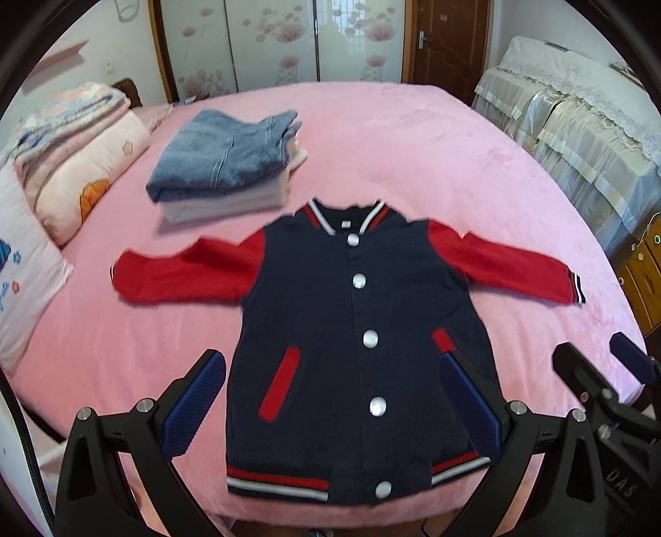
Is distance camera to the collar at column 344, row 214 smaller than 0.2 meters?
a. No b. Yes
a

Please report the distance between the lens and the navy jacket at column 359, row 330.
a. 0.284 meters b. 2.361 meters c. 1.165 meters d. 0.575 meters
a

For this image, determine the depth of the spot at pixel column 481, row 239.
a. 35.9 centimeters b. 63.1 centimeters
a

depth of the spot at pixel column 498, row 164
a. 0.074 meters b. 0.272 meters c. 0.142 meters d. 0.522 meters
d

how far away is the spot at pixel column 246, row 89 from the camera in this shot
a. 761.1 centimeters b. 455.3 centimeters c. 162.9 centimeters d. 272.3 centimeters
c

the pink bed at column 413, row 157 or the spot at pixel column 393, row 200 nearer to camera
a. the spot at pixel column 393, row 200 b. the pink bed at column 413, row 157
a

